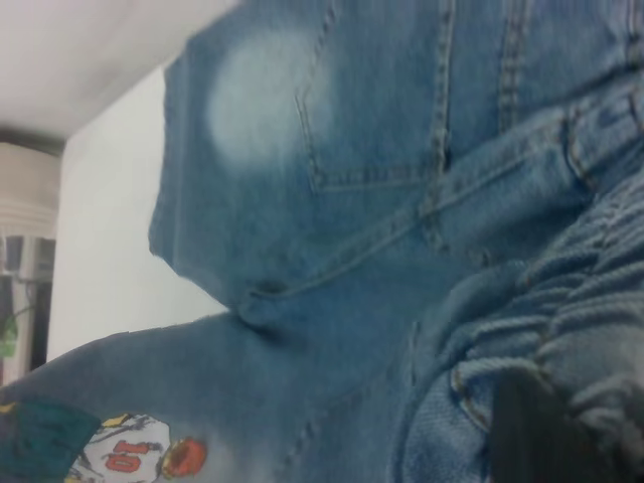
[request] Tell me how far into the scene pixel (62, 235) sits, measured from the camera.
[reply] 948 mm.
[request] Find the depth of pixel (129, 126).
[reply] 749 mm.
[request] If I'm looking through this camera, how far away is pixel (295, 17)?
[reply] 466 mm.
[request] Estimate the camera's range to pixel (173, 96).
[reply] 620 mm.
